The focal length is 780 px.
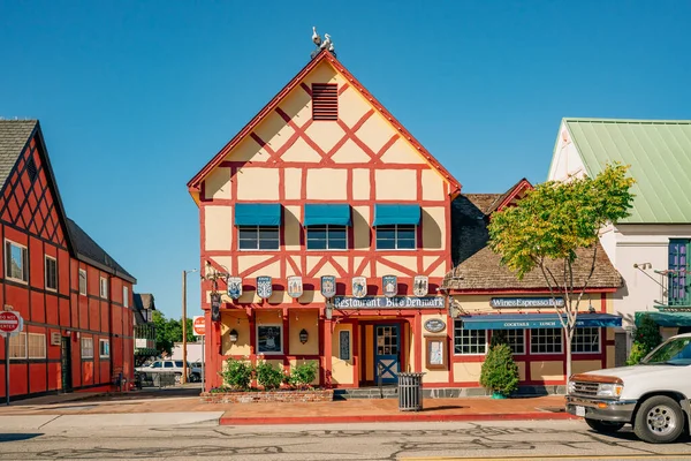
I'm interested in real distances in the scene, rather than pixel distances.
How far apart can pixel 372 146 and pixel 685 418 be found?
1384 cm

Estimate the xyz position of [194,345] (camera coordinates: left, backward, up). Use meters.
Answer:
(13.08, -67.25, -9.90)

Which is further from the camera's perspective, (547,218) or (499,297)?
(499,297)

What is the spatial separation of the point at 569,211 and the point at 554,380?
698 centimetres

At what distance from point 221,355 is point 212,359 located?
351 millimetres

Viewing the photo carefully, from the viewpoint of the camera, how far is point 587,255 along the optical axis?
25781 millimetres

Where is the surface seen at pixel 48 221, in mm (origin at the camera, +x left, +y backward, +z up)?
(11484, -30156, 334)

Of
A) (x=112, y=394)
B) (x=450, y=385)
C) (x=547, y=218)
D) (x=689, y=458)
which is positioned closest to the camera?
(x=689, y=458)

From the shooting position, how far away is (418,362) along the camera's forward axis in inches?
974

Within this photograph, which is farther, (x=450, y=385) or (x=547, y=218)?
(x=450, y=385)

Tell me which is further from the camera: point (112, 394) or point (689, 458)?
point (112, 394)

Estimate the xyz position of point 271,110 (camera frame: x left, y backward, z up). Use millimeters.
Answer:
(2374, -24891, 3847)

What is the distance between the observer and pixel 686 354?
15.0m

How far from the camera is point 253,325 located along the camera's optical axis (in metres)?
24.9

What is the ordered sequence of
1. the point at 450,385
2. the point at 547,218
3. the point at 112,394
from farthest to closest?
the point at 112,394 > the point at 450,385 > the point at 547,218

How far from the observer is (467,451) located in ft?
43.7

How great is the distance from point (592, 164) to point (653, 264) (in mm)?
4395

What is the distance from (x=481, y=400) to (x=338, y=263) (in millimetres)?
6127

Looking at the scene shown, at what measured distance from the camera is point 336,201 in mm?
25031

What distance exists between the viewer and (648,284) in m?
25.0

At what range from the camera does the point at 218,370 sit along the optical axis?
80.3 feet

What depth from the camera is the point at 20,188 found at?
27000 mm

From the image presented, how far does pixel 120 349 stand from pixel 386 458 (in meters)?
31.2
